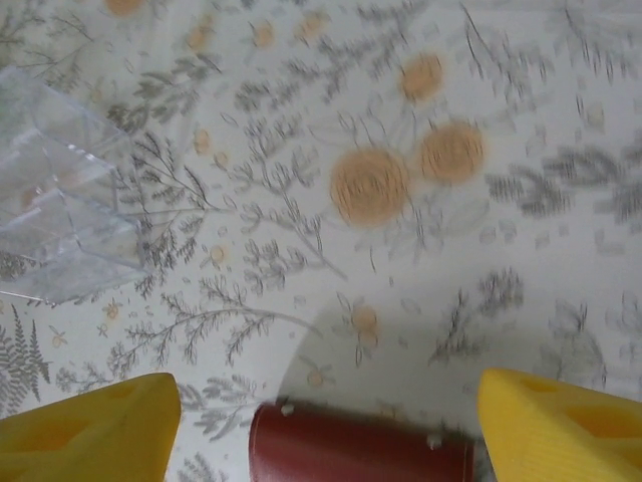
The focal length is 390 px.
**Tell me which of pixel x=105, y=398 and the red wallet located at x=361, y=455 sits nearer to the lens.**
pixel x=105, y=398

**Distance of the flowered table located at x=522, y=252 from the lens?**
around 16.6 cm

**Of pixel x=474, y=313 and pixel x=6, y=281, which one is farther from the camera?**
pixel x=6, y=281

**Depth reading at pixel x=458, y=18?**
around 17.6 cm

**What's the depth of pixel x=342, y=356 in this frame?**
around 19.8 cm

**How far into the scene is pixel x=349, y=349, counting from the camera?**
around 19.7 cm

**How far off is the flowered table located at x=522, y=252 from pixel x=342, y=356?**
around 9.8 cm

